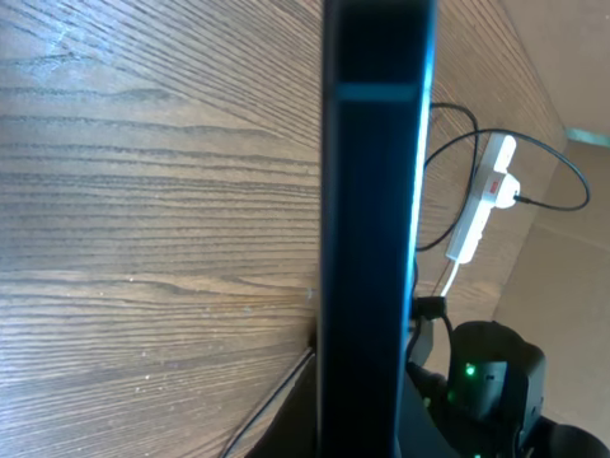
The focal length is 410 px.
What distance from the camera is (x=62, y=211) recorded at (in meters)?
0.240

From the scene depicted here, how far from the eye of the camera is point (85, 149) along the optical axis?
0.776 ft

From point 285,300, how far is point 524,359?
0.214 metres

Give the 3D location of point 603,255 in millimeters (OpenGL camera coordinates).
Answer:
(656, -58, -855)

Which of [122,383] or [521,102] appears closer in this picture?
[122,383]

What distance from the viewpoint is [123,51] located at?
9.12 inches

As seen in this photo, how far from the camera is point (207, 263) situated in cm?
32.3

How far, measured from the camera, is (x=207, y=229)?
312 millimetres

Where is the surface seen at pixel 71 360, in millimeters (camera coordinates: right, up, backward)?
(-149, -85, -275)

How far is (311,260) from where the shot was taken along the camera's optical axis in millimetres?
411

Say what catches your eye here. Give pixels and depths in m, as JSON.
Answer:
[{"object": "socket", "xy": [488, 191], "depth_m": 0.588}, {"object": "phone", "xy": [374, 216], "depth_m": 0.049}]

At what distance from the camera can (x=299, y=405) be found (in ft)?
0.216

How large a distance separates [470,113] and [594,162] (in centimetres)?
56.4

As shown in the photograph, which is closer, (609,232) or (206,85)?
(206,85)

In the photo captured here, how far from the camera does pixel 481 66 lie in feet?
1.666

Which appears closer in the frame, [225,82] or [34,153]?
[34,153]

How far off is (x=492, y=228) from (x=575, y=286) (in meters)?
0.318

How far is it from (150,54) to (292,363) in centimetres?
33.2
